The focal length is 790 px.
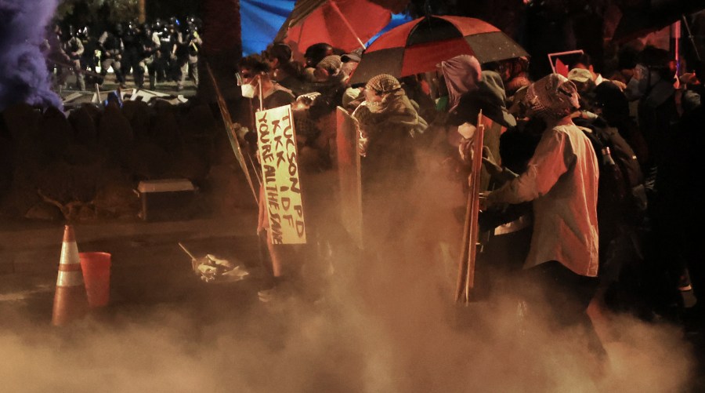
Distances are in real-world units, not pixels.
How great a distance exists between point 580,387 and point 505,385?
0.46m

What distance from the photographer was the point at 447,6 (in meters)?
11.8

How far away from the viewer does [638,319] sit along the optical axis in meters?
5.70

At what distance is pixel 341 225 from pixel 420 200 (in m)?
1.13

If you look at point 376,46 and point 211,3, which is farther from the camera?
point 211,3

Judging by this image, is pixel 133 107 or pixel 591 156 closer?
pixel 591 156

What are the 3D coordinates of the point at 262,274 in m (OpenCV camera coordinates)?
(-0.97, 0.83, 8.51)

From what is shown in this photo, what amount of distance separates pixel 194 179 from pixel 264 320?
5.39 meters

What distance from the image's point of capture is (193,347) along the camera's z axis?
239 inches

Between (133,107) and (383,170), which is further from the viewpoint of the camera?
(133,107)

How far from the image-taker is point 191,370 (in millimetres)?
5531

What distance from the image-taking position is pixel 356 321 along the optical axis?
6.35m

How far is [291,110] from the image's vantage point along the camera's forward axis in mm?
6301

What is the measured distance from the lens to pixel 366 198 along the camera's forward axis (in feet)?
20.0

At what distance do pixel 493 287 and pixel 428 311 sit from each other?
2.21 ft

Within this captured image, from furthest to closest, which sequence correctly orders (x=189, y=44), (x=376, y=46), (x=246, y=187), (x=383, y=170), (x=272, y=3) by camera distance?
1. (x=189, y=44)
2. (x=272, y=3)
3. (x=246, y=187)
4. (x=376, y=46)
5. (x=383, y=170)

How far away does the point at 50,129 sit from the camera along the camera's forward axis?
11.1m

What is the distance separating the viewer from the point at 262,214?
723 centimetres

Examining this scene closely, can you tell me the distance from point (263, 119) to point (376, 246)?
56.2 inches

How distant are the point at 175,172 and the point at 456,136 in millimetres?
7119

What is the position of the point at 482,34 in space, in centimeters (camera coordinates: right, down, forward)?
(121, -151, 738)

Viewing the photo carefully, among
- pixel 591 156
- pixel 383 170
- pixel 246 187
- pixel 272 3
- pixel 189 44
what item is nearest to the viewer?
pixel 591 156

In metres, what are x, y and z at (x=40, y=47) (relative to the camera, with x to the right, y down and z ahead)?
(-7.54, -3.59, 19.09)
